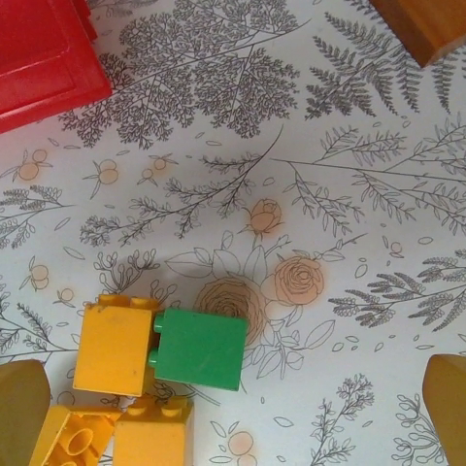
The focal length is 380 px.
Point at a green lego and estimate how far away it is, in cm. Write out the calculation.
Pixel: (200, 351)
Edges: (160, 342), (243, 355)
Size in the image = sqrt((243 - 160)^2 + (355 - 342)^2) = 84 px
Actual size: about 3.8 cm
Distance from the camera = focal length * actual size / size in the image = 380 * 3.8 / 84 = 17.2 cm
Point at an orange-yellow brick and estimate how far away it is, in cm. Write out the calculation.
Pixel: (117, 335)
Edges: (112, 392), (124, 296)
Size in the image = sqrt((124 - 112)^2 + (392 - 296)^2) = 97 px
Actual size: about 4.3 cm
Distance from the camera = focal length * actual size / size in the image = 380 * 4.3 / 97 = 16.8 cm
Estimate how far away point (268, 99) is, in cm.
22.4
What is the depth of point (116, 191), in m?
0.217
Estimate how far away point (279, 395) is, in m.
0.196
